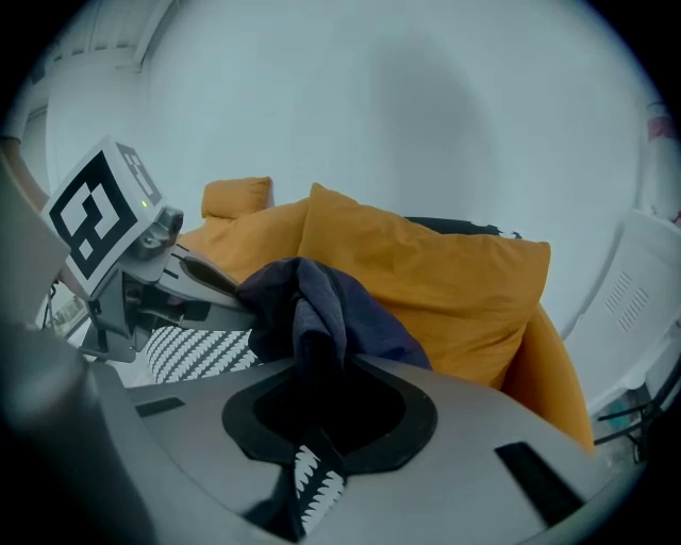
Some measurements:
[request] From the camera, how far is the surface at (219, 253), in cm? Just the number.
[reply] 44.8
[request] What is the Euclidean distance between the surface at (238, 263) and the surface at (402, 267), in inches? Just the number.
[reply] 16.6
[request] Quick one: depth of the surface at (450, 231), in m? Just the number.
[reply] 0.337
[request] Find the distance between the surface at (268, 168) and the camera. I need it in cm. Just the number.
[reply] 49.1
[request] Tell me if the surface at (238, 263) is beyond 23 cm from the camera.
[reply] Yes.
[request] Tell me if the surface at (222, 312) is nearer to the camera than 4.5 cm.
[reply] No.
